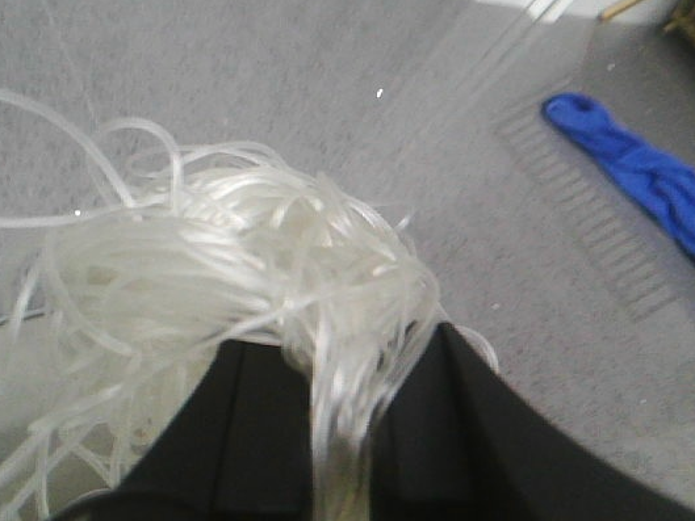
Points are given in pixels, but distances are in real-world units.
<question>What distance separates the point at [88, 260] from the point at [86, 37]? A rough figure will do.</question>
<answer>~36 centimeters</answer>
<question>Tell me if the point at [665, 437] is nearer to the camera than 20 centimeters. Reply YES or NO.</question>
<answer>NO</answer>
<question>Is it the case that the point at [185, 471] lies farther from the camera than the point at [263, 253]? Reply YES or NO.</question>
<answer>NO</answer>
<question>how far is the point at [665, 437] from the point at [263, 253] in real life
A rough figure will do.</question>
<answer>~51 centimeters</answer>
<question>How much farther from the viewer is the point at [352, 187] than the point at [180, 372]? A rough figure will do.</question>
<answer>~37 centimeters</answer>
